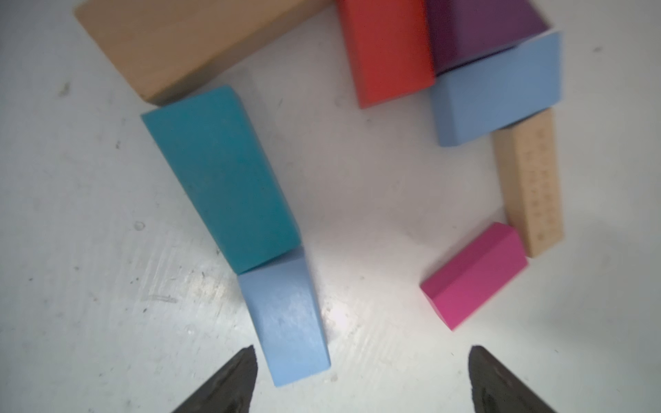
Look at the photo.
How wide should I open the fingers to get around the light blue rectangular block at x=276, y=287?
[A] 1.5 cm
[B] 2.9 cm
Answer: [B] 2.9 cm
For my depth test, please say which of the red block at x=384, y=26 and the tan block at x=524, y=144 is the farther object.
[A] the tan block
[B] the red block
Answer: [A] the tan block
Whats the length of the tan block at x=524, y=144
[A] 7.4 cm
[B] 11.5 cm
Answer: [A] 7.4 cm
